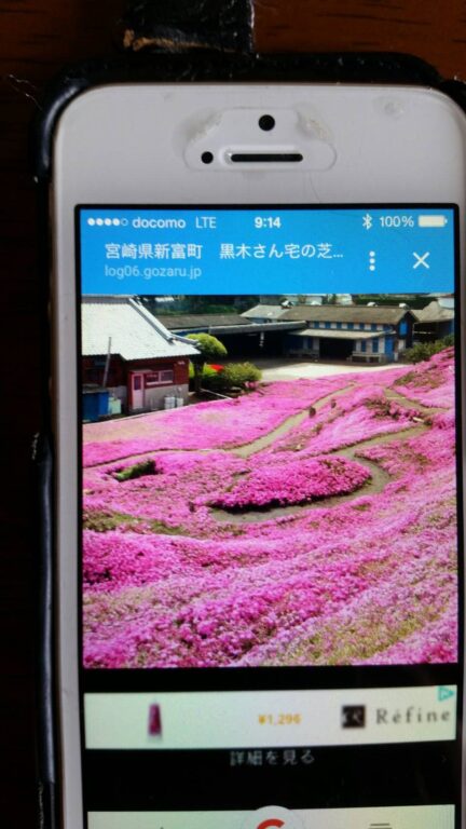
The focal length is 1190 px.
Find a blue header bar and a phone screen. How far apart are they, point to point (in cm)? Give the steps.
Blue header bar: at (265, 248), depth ≈ 16.3 cm
Phone screen: at (271, 515), depth ≈ 16.4 cm
Offset across the image ≈ 3.7 cm
Depth offset = 16.4 − 16.3 = 0.1 cm
Total distance = √(offset across the image² + depth offset²) = √(3.7² + 0.1²) = 3.7 cm
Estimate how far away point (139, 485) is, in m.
0.163
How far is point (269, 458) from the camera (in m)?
0.164
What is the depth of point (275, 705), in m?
0.164
